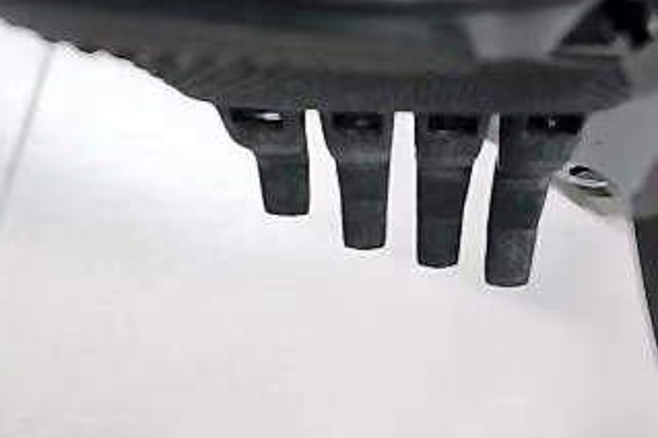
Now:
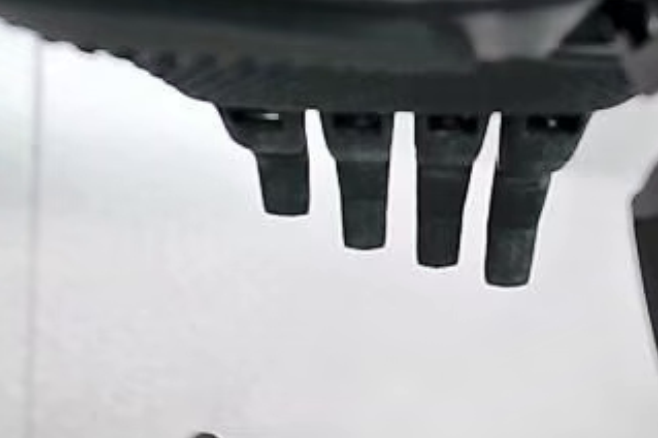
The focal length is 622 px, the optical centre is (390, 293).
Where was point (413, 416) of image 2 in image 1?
out of view
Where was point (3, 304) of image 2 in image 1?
out of view
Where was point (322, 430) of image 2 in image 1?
out of view
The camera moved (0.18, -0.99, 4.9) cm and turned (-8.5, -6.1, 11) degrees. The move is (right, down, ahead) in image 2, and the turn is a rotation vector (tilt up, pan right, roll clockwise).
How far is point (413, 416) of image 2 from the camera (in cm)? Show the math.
In image 1: out of view, so can't triangulate
Depth ≈ 96.5 cm
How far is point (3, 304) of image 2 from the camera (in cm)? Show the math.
In image 1: out of view, so can't triangulate
Depth ≈ 56.3 cm
